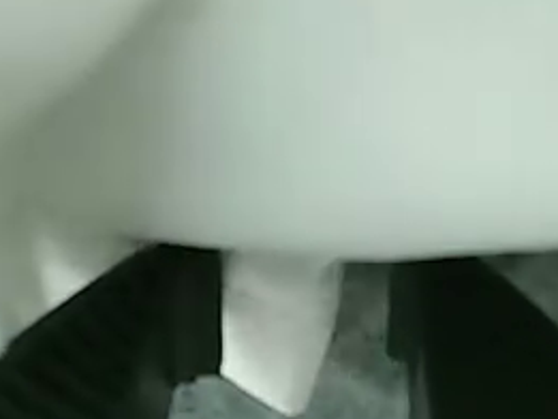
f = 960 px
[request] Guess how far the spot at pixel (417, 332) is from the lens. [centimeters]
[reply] ~12.7 cm
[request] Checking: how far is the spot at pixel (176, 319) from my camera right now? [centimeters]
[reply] ~13.9 cm
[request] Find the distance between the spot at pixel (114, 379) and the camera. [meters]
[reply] ~0.120 m
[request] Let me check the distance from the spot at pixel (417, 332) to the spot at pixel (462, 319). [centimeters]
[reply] ~0.6 cm
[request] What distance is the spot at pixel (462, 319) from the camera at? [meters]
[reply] ~0.128 m
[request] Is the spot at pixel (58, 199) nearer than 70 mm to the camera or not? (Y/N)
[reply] N
